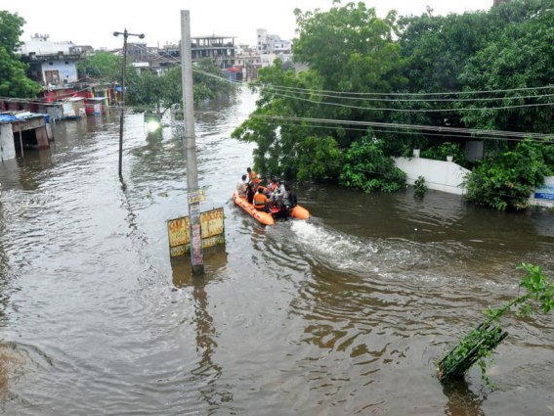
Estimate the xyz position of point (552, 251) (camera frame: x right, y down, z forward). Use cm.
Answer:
(809, 126, 1477)

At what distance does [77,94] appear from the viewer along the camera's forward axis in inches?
2176

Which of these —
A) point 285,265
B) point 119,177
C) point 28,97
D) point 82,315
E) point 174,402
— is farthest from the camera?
point 28,97

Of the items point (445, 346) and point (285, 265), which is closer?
point (445, 346)

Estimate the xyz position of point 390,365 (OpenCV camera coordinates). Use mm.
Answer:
(2112, 2934, 9297)

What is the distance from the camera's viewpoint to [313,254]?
14.9 m

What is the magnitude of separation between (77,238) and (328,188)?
11167 millimetres

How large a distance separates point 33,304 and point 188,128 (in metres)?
5.81

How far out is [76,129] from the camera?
44.2 metres

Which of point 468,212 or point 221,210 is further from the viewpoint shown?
point 468,212

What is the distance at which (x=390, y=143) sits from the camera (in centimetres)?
2234

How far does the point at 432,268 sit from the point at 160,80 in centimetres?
3515

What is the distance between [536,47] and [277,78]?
1076 cm

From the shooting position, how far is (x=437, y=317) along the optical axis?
430 inches

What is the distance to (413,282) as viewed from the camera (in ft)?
41.6

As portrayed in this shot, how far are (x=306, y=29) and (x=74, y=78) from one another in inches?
1652

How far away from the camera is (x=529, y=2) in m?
21.6

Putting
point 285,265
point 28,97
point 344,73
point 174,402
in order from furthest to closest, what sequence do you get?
point 28,97 → point 344,73 → point 285,265 → point 174,402

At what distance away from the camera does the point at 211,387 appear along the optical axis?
8810mm

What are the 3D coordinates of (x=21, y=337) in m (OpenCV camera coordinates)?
(-5.51, 2.79, 10.57)

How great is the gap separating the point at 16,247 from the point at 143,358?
355 inches

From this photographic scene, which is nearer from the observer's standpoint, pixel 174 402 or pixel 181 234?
pixel 174 402

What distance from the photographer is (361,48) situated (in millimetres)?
21848
